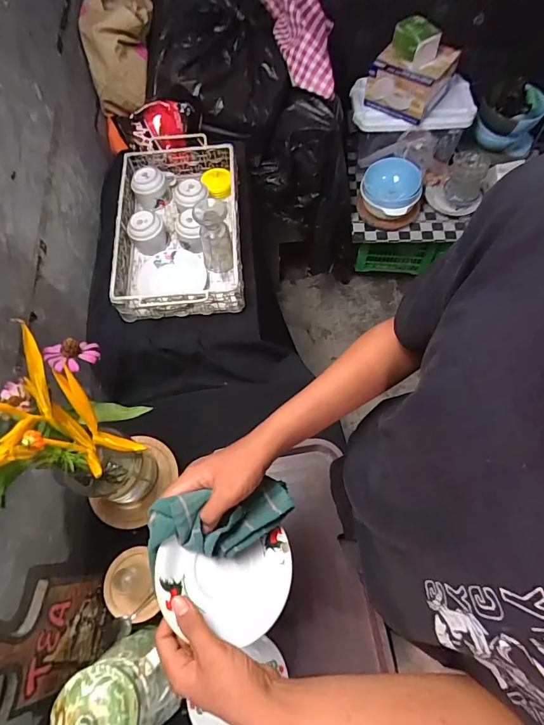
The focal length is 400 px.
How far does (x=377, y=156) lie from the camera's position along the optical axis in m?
1.205

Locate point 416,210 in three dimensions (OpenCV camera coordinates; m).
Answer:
(0.433, -0.455, 1.208)

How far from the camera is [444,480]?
28.8cm

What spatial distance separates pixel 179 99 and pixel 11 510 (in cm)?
88.4

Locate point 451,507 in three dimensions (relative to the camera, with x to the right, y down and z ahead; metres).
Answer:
(0.124, 0.101, 0.280)

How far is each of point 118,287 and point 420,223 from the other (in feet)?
2.930

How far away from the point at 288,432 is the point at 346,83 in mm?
1145

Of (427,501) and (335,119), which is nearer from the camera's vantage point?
(427,501)

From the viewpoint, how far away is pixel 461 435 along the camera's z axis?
0.272 meters

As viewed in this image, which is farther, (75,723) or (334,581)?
(334,581)

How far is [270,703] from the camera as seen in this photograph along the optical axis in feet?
1.133

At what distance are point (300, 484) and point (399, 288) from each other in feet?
3.391

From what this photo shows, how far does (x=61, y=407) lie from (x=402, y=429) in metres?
0.398

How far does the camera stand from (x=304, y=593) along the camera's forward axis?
65.3cm

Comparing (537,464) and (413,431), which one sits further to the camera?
(413,431)

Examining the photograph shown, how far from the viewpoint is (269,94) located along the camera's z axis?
94.9 centimetres

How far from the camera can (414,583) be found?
33.3 centimetres

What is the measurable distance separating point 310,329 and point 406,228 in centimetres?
51.3

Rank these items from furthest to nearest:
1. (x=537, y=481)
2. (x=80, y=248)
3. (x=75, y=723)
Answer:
1. (x=80, y=248)
2. (x=75, y=723)
3. (x=537, y=481)

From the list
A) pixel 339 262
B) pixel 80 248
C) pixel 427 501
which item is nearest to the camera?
pixel 427 501

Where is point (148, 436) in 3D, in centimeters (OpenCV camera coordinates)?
(-22.4, 13.5, 73.3)

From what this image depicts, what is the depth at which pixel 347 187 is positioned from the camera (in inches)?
46.68

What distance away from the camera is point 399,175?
3.856 feet
